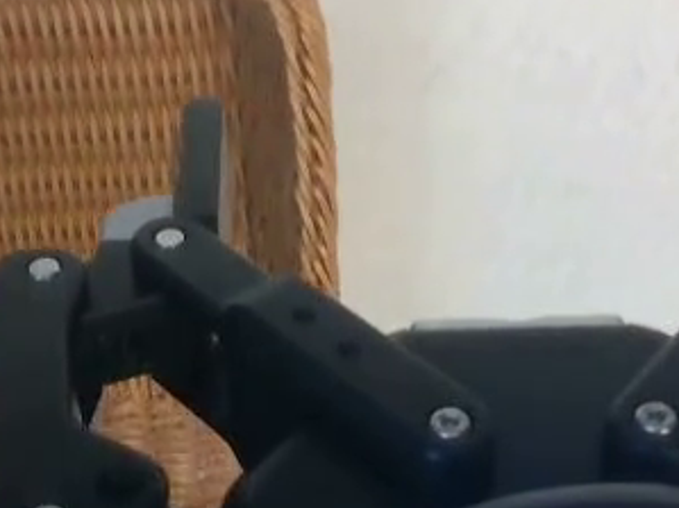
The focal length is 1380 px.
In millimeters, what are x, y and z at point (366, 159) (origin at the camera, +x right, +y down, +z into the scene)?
(11, -39, 578)

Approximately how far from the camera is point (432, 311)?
0.638 metres

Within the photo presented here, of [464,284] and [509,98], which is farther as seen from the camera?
[464,284]

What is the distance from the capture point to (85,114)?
0.541m

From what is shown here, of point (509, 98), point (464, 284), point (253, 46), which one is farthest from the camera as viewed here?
point (464, 284)

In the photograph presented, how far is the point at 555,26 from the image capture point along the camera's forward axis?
0.540 meters

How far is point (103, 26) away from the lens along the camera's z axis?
514 millimetres

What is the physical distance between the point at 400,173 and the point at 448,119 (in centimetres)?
3.3

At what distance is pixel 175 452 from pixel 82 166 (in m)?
0.157

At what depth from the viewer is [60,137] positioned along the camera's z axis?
1.795 ft

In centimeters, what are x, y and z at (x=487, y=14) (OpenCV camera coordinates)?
(5.6, -9.1, 53.4)

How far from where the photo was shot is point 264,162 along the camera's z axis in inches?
21.14

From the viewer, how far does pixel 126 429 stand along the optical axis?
64.7 cm

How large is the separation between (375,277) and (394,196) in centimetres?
4.8

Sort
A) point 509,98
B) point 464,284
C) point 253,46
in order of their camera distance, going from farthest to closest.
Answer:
point 464,284 → point 509,98 → point 253,46

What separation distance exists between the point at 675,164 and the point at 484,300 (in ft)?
0.349

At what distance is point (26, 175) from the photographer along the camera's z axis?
1.832 feet

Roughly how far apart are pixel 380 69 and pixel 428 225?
0.086 meters

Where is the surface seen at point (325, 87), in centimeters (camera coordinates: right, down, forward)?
(-0.5, -5.8, 47.8)

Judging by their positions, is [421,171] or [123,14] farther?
[421,171]

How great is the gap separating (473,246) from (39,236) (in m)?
0.189

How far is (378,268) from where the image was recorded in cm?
61.9

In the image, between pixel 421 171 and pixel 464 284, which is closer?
pixel 421 171
